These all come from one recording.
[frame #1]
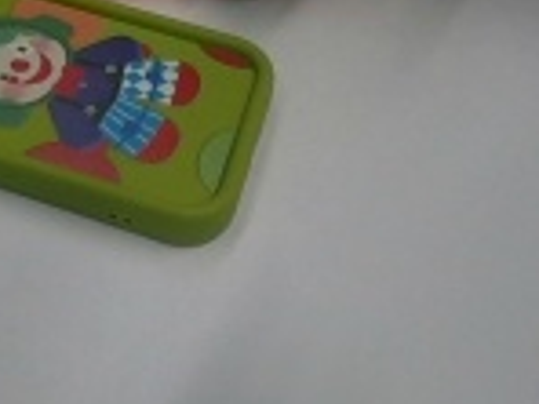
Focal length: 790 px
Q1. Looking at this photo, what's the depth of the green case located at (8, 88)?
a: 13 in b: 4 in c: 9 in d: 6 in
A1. c

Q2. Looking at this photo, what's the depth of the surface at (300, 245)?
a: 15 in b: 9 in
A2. b

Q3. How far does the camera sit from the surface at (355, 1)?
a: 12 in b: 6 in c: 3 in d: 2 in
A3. a

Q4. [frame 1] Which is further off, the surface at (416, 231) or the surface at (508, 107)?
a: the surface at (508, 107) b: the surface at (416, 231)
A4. a

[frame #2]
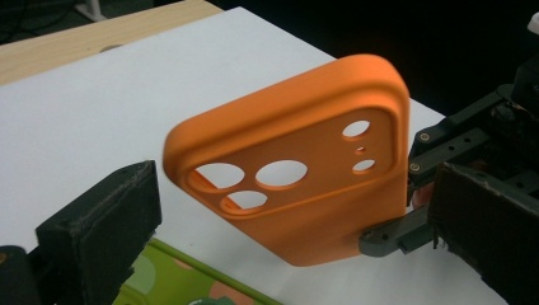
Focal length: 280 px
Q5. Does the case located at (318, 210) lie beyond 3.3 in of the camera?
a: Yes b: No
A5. a

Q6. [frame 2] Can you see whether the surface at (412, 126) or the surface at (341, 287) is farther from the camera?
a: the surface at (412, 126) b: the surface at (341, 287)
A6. a

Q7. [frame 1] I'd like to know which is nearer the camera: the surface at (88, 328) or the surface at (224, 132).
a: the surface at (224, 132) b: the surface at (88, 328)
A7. b

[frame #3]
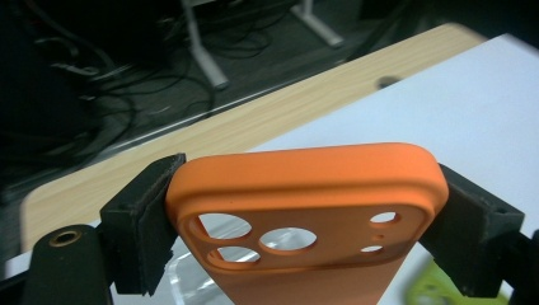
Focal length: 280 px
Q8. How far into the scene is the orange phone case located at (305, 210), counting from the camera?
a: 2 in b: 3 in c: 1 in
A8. b

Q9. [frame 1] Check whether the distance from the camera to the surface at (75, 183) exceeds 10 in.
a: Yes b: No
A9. b

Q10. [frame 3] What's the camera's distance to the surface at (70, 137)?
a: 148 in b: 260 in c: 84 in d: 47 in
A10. d

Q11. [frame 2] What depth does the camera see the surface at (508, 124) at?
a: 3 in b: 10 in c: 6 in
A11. c

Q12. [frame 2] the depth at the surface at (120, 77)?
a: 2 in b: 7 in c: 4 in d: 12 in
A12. d

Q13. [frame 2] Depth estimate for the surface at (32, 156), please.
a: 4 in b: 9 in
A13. b

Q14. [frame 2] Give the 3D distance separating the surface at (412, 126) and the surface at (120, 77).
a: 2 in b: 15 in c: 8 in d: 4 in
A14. b

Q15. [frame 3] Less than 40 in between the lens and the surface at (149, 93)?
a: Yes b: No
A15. b

